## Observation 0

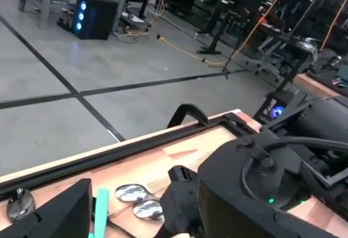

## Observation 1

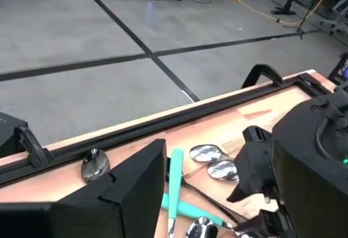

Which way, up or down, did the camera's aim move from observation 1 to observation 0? up
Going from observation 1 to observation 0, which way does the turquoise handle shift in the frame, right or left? left
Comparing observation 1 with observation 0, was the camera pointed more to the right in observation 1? no
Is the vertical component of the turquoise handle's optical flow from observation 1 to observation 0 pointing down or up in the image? down
